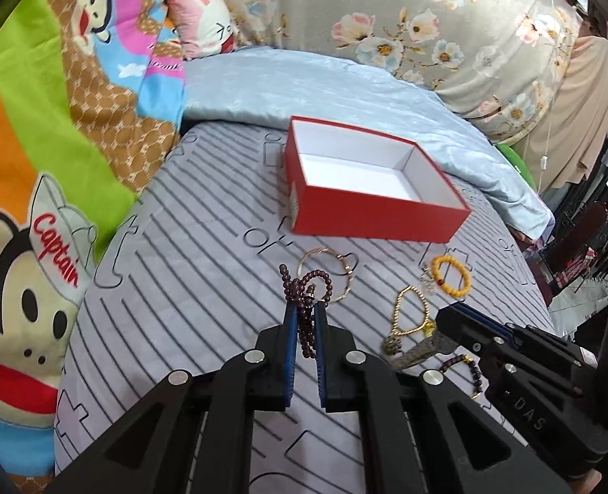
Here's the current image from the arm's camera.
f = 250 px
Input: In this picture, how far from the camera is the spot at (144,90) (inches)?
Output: ~12.7 inches
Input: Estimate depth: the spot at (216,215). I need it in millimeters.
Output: ~260 millimeters
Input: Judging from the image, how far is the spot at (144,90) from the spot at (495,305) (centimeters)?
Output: ~67.5 centimeters
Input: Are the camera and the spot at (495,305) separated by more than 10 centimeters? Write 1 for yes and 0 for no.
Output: 1
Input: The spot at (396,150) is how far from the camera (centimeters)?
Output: ~39.6 centimeters
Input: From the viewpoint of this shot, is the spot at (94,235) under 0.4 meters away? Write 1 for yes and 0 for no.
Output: 1
